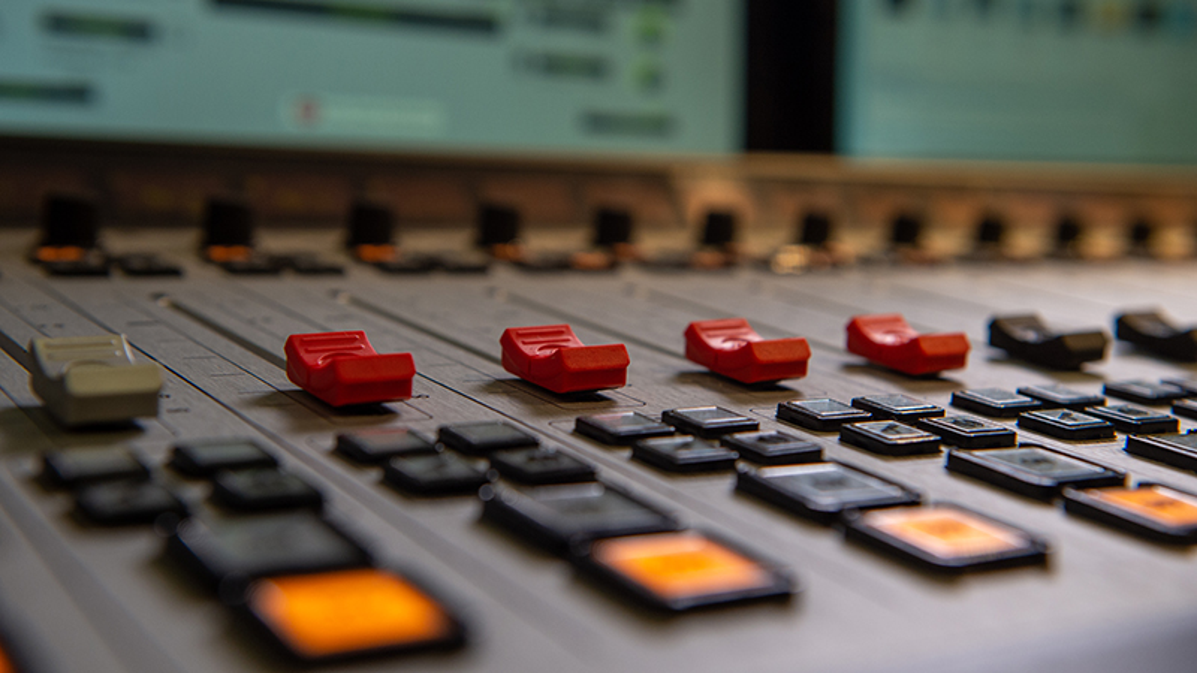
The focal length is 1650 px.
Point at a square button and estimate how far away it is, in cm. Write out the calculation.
Pixel: (684, 570)
Endpoints: (578, 558), (792, 584)
Size in the image = sqrt((792 - 578)**2 + (584 - 558)**2) = 216 px
Real size ~ 2.1 cm
Distance = focal length * real size / size in the image = 1650 * 2.1 / 216 = 16.0 cm
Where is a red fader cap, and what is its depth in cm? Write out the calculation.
Pixel: (563, 359)
Endpoints: (498, 341), (626, 373)
Size in the image = sqrt((626 - 498)**2 + (373 - 341)**2) = 132 px
Real size ~ 1.9 cm
Distance = focal length * real size / size in the image = 1650 * 1.9 / 132 = 23.8 cm
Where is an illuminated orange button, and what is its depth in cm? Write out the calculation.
Pixel: (349, 613)
Endpoints: (249, 606), (455, 622)
Size in the image = sqrt((455 - 249)**2 + (622 - 606)**2) = 207 px
Real size ~ 1.9 cm
Distance = focal length * real size / size in the image = 1650 * 1.9 / 207 = 15.1 cm
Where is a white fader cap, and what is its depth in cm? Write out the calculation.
Pixel: (93, 380)
Endpoints: (33, 365), (157, 394)
Size in the image = sqrt((157 - 33)**2 + (394 - 365)**2) = 127 px
Real size ~ 1.6 cm
Distance = focal length * real size / size in the image = 1650 * 1.6 / 127 = 20.8 cm
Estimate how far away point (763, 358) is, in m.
0.249
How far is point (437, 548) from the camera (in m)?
0.169
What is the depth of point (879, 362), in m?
0.278
